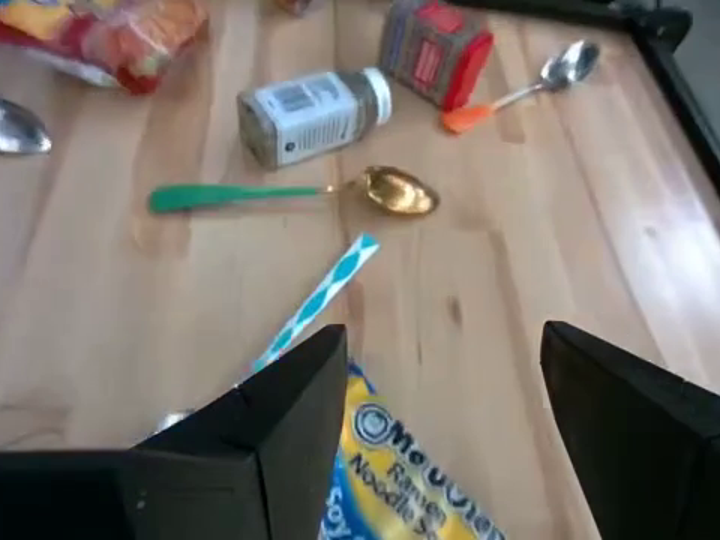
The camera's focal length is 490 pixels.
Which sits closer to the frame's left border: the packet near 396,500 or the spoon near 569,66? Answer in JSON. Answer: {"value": "the packet"}
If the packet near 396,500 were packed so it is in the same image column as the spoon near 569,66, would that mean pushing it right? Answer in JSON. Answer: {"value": "yes"}
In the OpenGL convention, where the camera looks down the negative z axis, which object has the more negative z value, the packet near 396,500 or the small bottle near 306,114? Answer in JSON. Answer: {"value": "the small bottle"}
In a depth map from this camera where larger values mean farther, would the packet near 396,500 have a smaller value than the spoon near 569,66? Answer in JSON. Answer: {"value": "yes"}
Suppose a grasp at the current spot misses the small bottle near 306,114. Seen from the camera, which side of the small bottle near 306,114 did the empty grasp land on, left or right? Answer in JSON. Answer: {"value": "right"}
